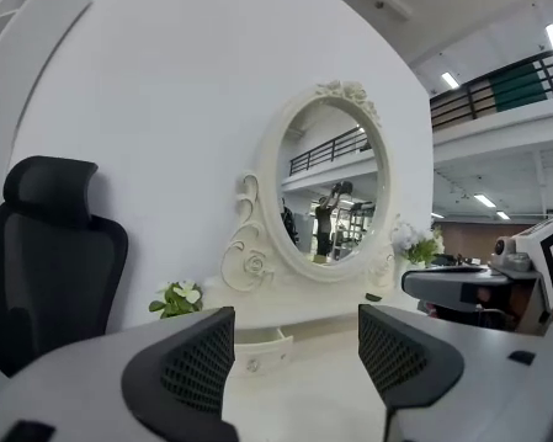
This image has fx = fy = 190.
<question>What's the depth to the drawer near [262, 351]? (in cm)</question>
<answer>The distance from the camera to the drawer near [262, 351] is 30.1 cm.</answer>
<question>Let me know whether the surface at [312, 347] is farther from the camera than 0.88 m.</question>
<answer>no</answer>
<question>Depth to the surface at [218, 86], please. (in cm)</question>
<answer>The surface at [218, 86] has a depth from the camera of 49.8 cm.</answer>
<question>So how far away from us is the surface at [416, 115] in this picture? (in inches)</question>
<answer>The range from the camera to the surface at [416, 115] is 29.9 in.</answer>
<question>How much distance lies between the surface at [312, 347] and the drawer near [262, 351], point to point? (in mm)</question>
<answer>Between the surface at [312, 347] and the drawer near [262, 351], the distance is 187 mm.</answer>
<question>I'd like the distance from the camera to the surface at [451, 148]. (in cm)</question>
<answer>Seen from the camera, the surface at [451, 148] lies at a depth of 203.4 cm.</answer>
